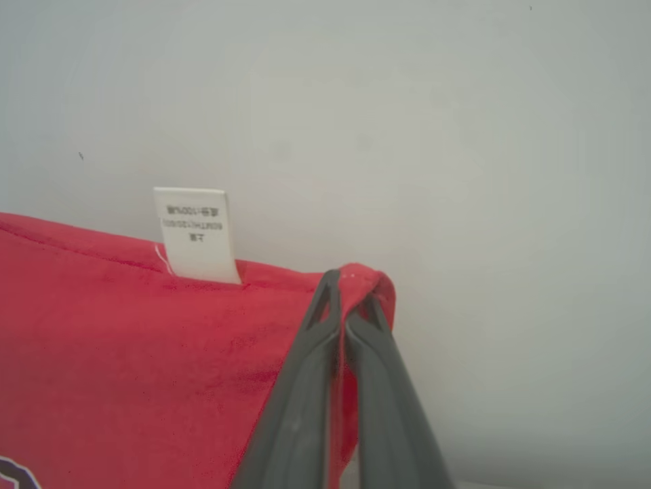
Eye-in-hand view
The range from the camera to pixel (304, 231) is 13.4 in.
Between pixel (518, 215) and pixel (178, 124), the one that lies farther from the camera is pixel (178, 124).
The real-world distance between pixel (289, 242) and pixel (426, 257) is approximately 5.5 in.
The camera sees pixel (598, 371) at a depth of 12.0 in.
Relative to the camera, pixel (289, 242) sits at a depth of 13.7 in.
